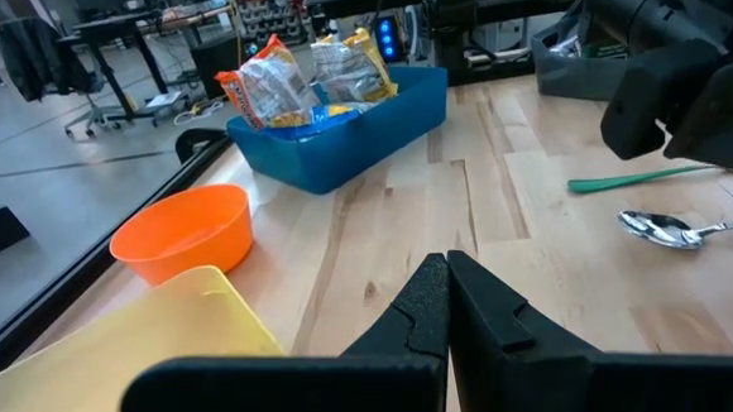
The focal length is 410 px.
left or right to line up w/ the yellow container near [192, 319]?
A) left
B) right
A)
What is the remaining forward travel for the fingers to reach the yellow container near [192, 319]?
A) 2.9 in
B) 4.8 in
C) 7.8 in
B)
need to line the fingers up with the spoon near [661, 229], which way, left or right?
A) left
B) right
B)
Would the gripper still be short of the spoon near [661, 229] after advancing 20 in in the direction it points?
A) No
B) Yes
A)
